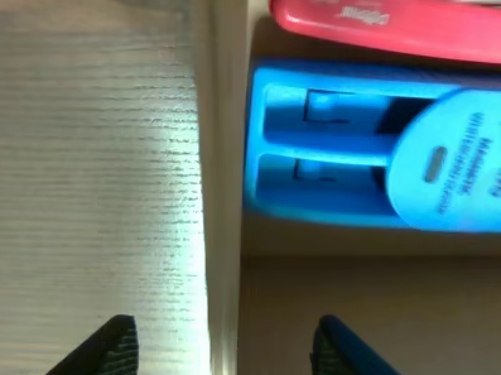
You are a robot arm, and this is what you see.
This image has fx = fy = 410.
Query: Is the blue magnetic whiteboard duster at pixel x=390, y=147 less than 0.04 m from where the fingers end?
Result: no
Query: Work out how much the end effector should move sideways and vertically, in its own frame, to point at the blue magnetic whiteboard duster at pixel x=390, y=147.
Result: right 0.055 m / up 0.027 m
